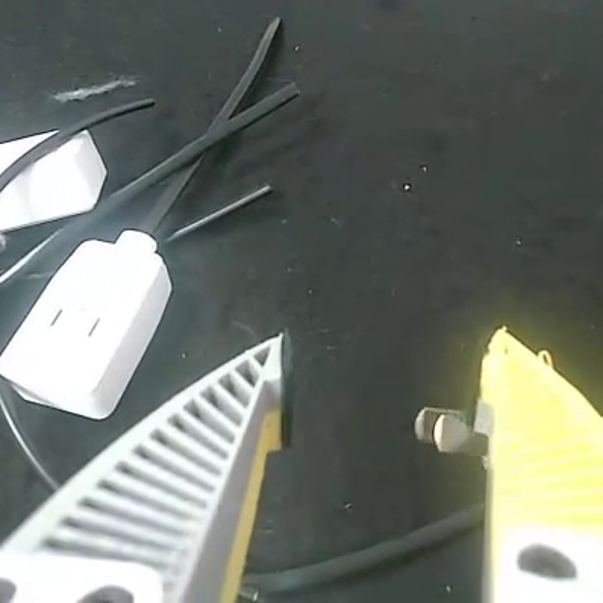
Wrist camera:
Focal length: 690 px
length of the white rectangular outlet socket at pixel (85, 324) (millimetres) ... 57
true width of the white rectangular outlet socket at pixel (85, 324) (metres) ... 0.034
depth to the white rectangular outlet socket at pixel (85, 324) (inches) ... 7.6
